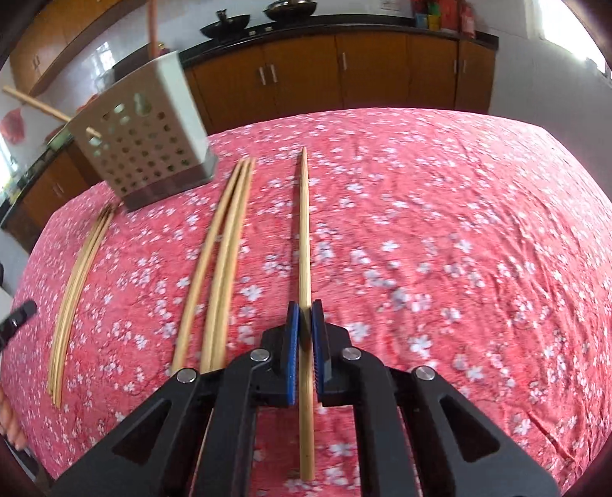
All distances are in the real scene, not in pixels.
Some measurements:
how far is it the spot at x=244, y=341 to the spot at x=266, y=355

2.1 inches.

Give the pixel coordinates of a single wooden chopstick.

x=304, y=229

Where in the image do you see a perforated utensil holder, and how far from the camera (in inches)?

x=145, y=145, 7.0 inches

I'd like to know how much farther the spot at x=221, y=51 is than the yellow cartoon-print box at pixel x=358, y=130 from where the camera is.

Not in this picture.

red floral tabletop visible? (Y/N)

Y.

